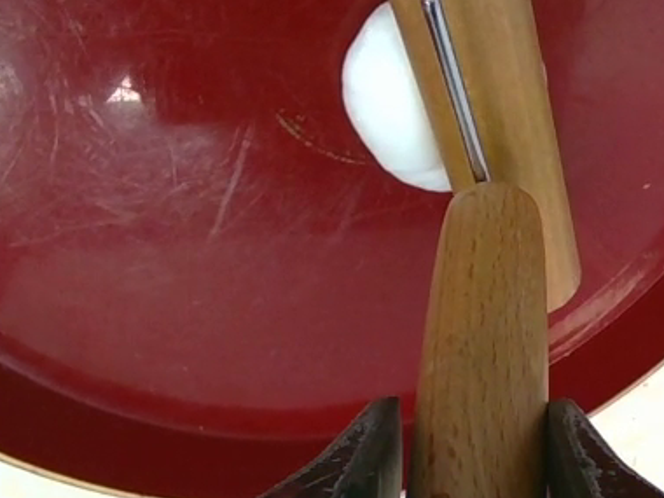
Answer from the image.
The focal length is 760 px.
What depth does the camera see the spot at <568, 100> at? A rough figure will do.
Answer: About 9 in
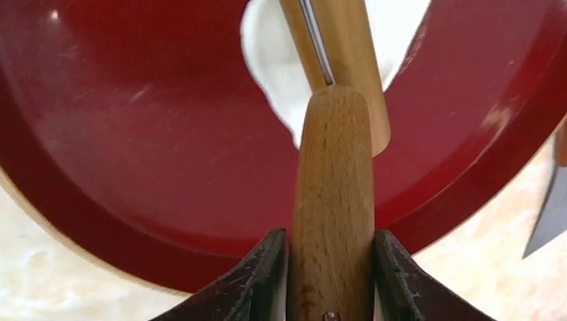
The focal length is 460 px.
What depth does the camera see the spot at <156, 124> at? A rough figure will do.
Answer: About 8 in
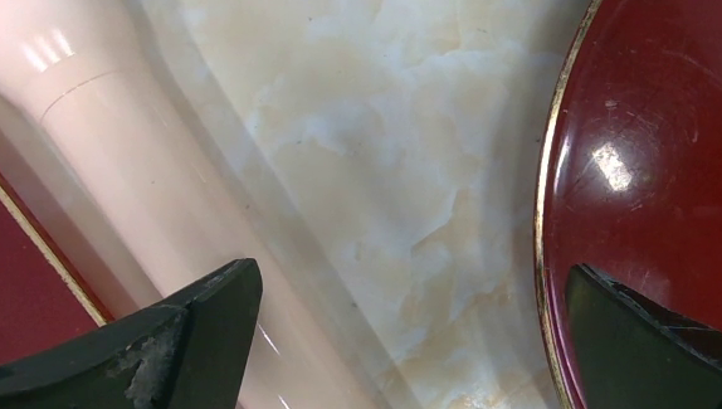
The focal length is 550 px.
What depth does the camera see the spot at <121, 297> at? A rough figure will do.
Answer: About 8 in
